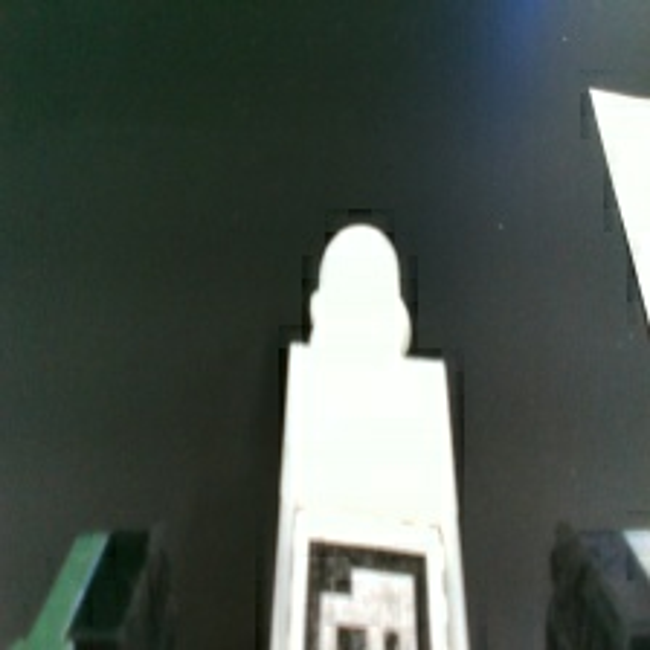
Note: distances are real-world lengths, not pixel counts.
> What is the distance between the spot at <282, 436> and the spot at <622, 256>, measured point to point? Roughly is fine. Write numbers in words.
Twelve centimetres.
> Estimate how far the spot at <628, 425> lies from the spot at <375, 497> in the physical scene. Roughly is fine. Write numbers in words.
Nine centimetres.
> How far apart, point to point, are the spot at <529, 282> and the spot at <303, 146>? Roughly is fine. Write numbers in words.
Eight centimetres.
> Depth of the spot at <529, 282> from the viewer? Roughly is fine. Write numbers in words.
Fourteen centimetres.
